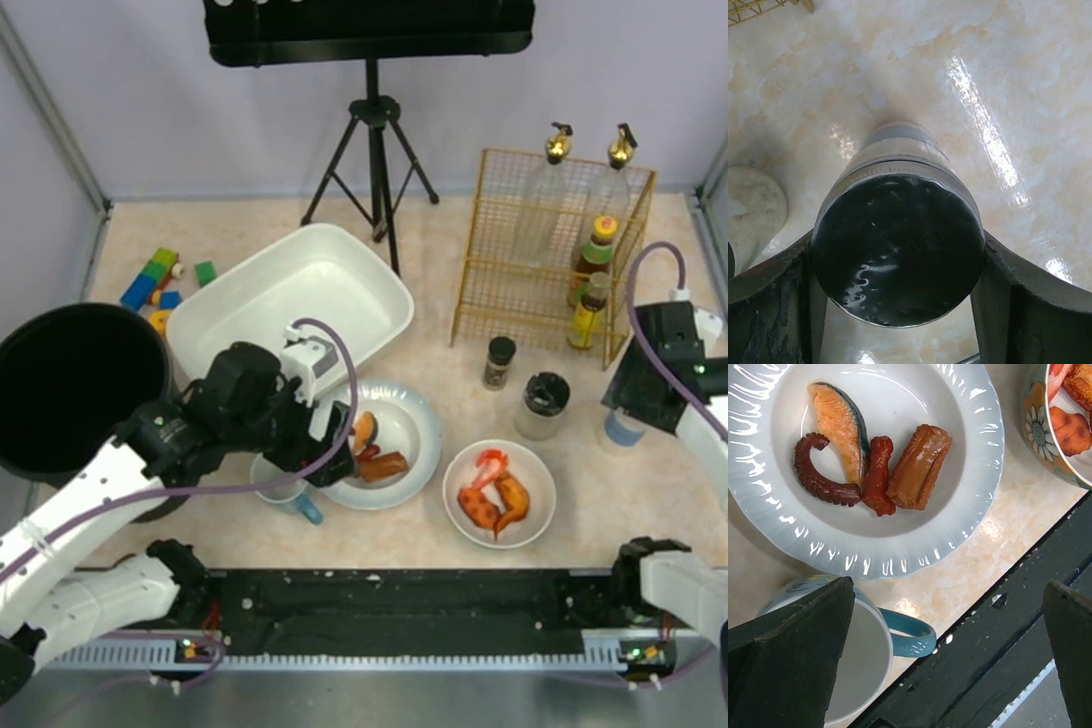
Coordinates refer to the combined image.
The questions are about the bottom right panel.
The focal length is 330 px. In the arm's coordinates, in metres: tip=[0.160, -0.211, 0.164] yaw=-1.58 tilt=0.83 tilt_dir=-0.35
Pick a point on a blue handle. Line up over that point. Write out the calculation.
Blue handle: pixel (910, 632)
Spot straight below the gripper: (893, 556)
Gap right in the picture ≈ 0.006 m
Gap up in the picture ≈ -0.054 m
Picture right, in the arm's axes = (cos(yaw), sin(yaw)) = (cos(-1.58), sin(-1.58)) = (-0.009, -1.000)
Picture up, in the arm's axes = (-sin(yaw), cos(yaw)) = (1.000, -0.009)
Move = gap right × picture right + gap up × picture up = 0.006 × (-0.009, -1.000) + (-0.054) × (1.000, -0.009) = (-0.054, -0.006) m
Goal = tip + move = (0.160, -0.211) + (-0.054, -0.006) = (0.106, -0.217) m
Length of the move = √((-0.054)² + (-0.006)²) = 0.054 m
Lined up before the move (within 0.02 m)? 0.054 ≥ 0.02, so no
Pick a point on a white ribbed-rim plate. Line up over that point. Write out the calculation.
White ribbed-rim plate: pixel (845, 550)
Spot straight below the gripper: (893, 556)
Gap right in the picture ≈ -0.036 m
Gap up in the picture ≈ 0.006 m
Picture right, in the arm's axes = (cos(yaw), sin(yaw)) = (cos(-1.58), sin(-1.58)) = (-0.009, -1.000)
Picture up, in the arm's axes = (-sin(yaw), cos(yaw)) = (1.000, -0.009)
Move = gap right × picture right + gap up × picture up = -0.036 × (-0.009, -1.000) + 0.006 × (1.000, -0.009) = (0.006, 0.036) m
Goal = tip + move = (0.160, -0.211) + (0.006, 0.036) = (0.166, -0.175) m
Length of the move = √(0.006² + 0.036²) = 0.036 m
Lined up before the move (within 0.02 m)? 0.036 ≥ 0.02, so no
